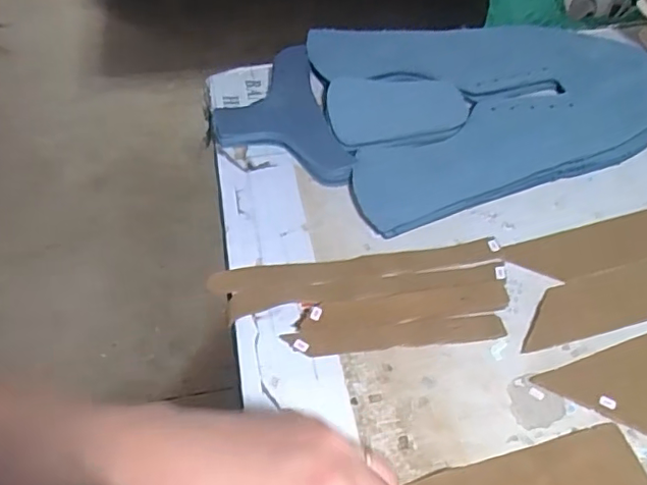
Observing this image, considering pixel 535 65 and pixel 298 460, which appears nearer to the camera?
pixel 298 460

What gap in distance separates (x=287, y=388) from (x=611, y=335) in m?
0.199

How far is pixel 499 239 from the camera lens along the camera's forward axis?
403mm

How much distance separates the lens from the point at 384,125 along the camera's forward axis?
45.9cm

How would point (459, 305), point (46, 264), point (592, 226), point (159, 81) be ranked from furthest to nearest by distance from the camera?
1. point (159, 81)
2. point (46, 264)
3. point (592, 226)
4. point (459, 305)

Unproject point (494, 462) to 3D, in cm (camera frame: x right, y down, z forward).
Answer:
(9.0, 11.5, 30.9)

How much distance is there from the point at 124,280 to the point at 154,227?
0.502ft

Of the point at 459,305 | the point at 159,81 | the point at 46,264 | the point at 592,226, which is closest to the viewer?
the point at 459,305

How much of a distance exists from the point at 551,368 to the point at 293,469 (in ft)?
0.611

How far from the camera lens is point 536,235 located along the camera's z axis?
1.343 ft

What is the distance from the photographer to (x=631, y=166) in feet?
1.468

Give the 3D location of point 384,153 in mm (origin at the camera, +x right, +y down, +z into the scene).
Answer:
(46, -67, 445)

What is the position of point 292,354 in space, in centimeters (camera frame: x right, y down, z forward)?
(-1.8, 6.6, 34.7)

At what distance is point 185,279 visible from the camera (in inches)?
57.63

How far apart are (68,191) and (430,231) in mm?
1386

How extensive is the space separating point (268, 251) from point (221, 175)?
0.083m

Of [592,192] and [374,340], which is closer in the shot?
[374,340]

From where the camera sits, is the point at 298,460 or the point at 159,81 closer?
the point at 298,460

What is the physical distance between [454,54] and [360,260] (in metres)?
0.229

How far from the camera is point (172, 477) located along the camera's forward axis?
0.741 feet

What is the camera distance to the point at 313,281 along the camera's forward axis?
378 millimetres

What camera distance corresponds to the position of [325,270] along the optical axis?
384 millimetres

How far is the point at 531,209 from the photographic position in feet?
1.381
